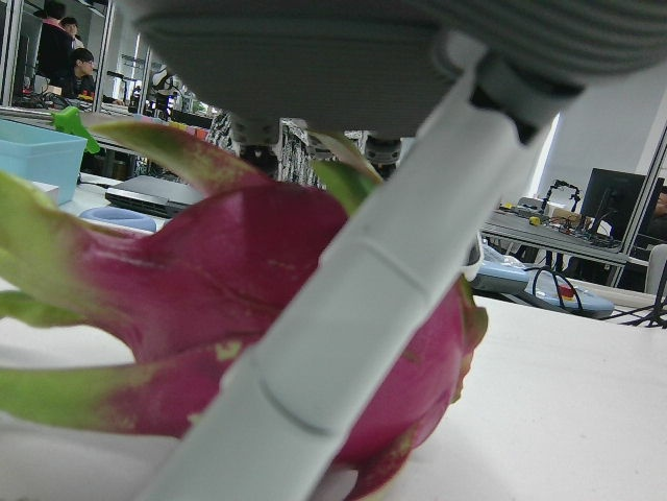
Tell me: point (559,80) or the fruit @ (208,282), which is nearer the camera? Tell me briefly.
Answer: It's point (559,80).
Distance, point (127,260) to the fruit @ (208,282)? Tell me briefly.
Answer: They're about 0.026 m apart.
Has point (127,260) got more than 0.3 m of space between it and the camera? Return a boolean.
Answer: False
